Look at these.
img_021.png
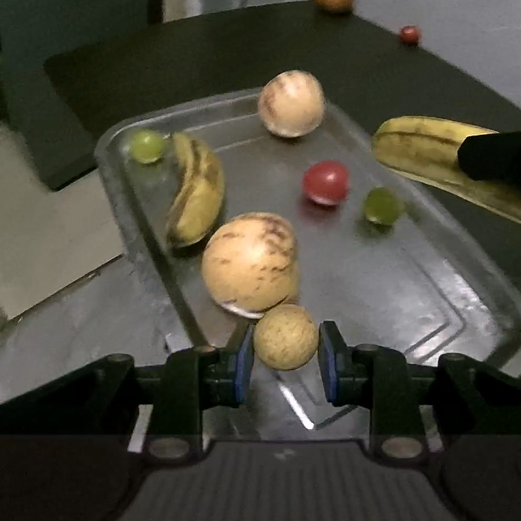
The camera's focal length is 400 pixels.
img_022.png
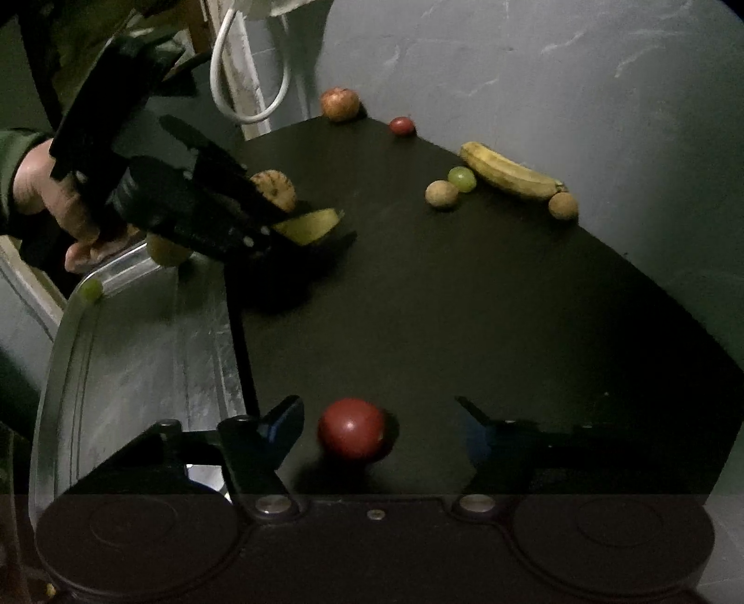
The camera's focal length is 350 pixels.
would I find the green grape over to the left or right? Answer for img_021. Right.
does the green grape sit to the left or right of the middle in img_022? Left.
